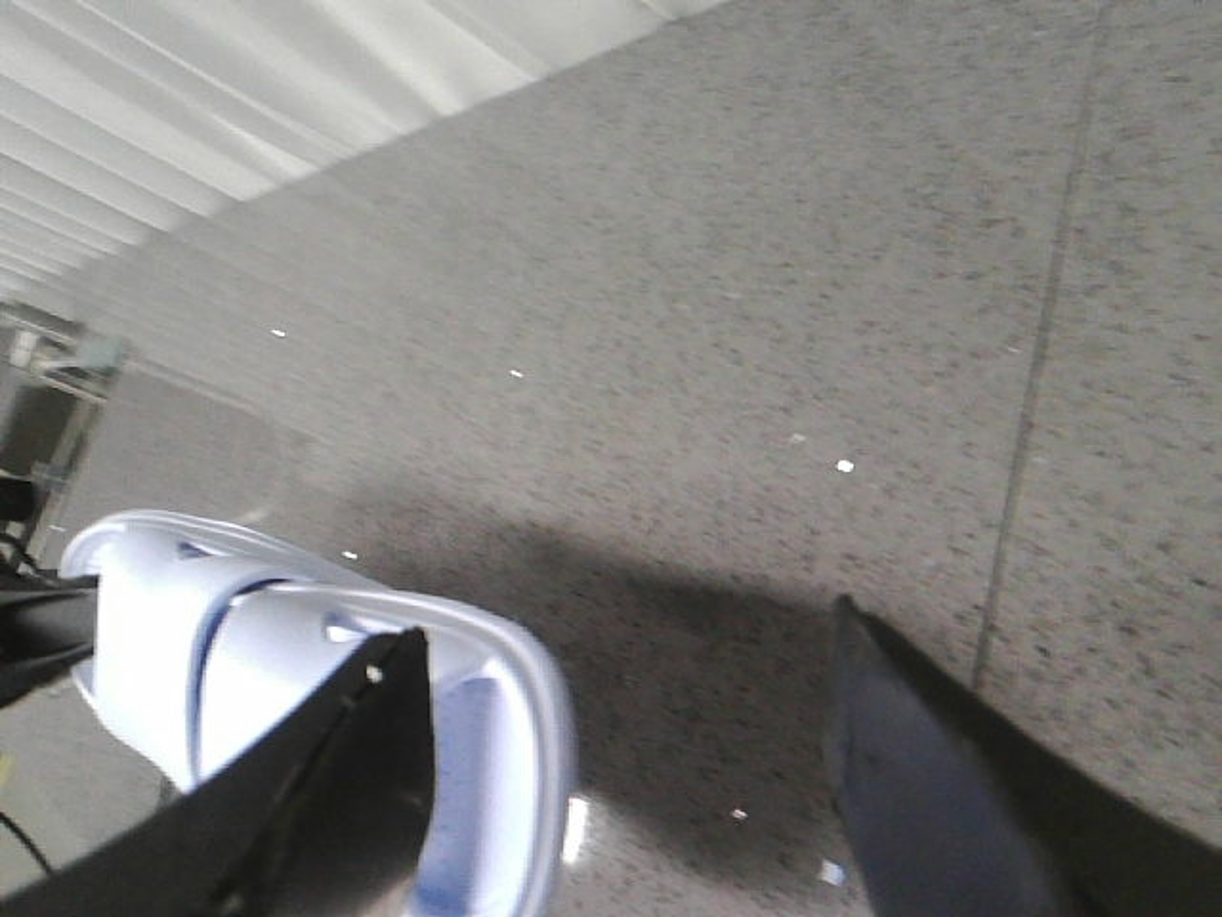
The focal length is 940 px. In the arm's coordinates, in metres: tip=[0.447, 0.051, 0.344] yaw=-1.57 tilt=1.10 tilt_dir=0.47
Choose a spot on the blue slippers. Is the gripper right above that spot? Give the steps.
Blue slippers: at (212, 640)
Where the gripper would land: (1179, 874)
Offset right in the picture ≈ -0.224 m
Offset up in the picture ≈ 0.077 m
Picture right, in the arm's axes = (cos(yaw), sin(yaw)) = (cos(-1.57), sin(-1.57)) = (0.001, -1.000)
Picture up, in the arm's axes = (-sin(yaw), cos(yaw)) = (1.000, 0.001)
Move = offset right × picture right + offset up × picture up = -0.224 × (0.001, -1.000) + 0.077 × (1.000, 0.001) = (0.077, 0.224) m
New position = tip + move = (0.447, 0.051) + (0.077, 0.224) = (0.524, 0.275) m
Distance to move = √(0.077² + 0.224²) = 0.237 m
Lined up (within 0.02 m)? 0.237 ≥ 0.02, so no
